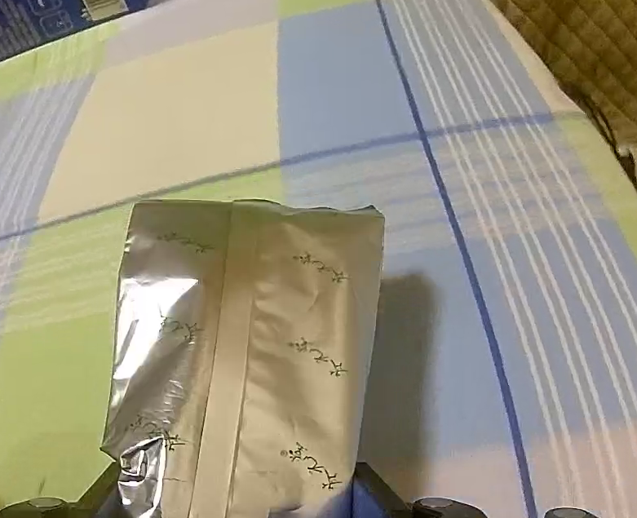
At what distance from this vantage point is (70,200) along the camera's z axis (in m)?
0.33

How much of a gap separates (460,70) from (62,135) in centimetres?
25.8

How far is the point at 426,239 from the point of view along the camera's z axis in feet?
0.85

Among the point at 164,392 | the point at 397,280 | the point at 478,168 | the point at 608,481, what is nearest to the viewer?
the point at 164,392

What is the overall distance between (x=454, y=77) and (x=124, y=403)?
0.910 feet

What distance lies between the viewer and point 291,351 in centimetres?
13.6

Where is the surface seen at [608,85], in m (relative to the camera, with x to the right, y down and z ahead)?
(0.376, -0.229, 0.702)

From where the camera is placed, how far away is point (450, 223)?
0.26 metres

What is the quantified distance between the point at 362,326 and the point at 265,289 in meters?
0.02

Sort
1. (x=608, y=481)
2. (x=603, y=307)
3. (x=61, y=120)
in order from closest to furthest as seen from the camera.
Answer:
(x=608, y=481)
(x=603, y=307)
(x=61, y=120)

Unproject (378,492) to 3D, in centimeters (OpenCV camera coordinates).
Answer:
(1.3, 4.5, 11.4)

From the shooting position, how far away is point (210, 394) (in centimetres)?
12.9

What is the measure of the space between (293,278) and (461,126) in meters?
0.19

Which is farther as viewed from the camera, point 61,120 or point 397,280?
point 61,120

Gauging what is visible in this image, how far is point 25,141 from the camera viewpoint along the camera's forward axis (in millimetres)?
387

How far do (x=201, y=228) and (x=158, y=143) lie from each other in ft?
0.70

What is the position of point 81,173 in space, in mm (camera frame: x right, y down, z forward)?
(-140, -54, 345)

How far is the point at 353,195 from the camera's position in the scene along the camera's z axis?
0.28 meters

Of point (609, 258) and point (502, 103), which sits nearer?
point (609, 258)

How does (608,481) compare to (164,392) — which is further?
(608,481)

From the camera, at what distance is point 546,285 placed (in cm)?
23.0

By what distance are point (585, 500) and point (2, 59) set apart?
573 mm

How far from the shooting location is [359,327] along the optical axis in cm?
14.2
